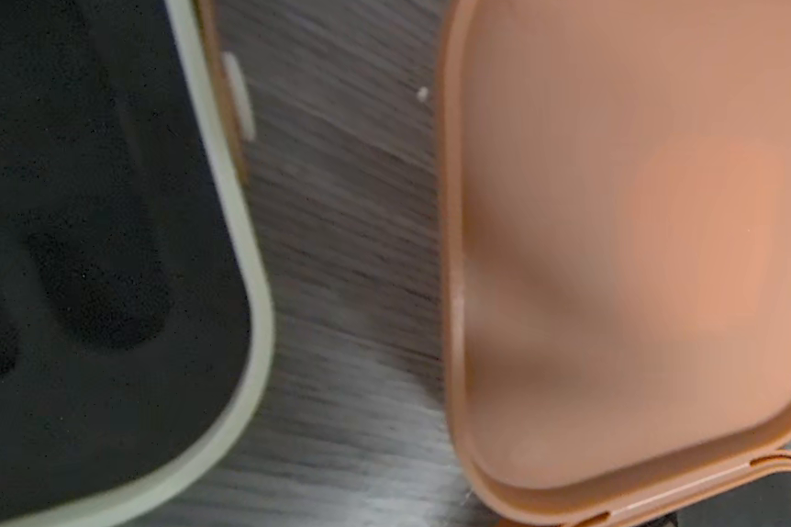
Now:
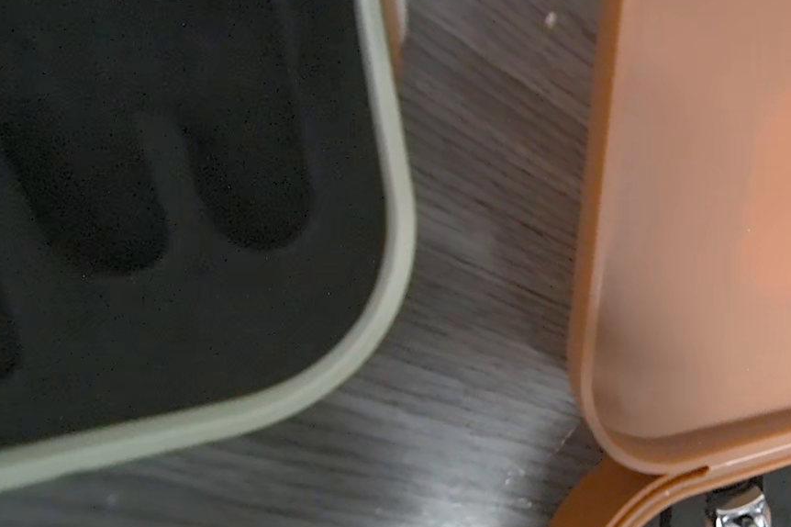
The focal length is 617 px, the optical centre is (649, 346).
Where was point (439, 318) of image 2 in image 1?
[327, 388]
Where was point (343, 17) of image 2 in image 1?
[187, 125]
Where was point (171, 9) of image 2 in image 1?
[14, 129]
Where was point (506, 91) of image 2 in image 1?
[381, 166]
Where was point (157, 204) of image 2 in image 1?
[9, 316]
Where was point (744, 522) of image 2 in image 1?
out of view
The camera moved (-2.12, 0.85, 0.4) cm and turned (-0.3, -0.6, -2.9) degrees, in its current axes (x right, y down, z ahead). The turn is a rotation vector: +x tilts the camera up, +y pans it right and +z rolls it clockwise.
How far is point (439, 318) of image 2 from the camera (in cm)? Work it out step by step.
Same point in image 1: (327, 388)
Lens distortion: small
Without the rotation = (327, 388) rotated by (0.3, 0.6, 2.9) degrees = (334, 368)
Parallax in x = 334 - 439 = -105 px
Pixels from centre = 334 - 649 = -315 px
Depth = (focal length × move right - pixels from centre × move ahead) / parallax = (617 × (-2.12) - (-315) × 0.4) / (-105) = (-1308.04 - (-126)) / (-105) = -1182.04 / (-105) = 11.3 cm
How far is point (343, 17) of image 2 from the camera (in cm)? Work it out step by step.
Same point in image 1: (187, 125)
Lens distortion: small, but non-square pixels can throw off triangulation
Estimated depth ≈ 8.2 cm
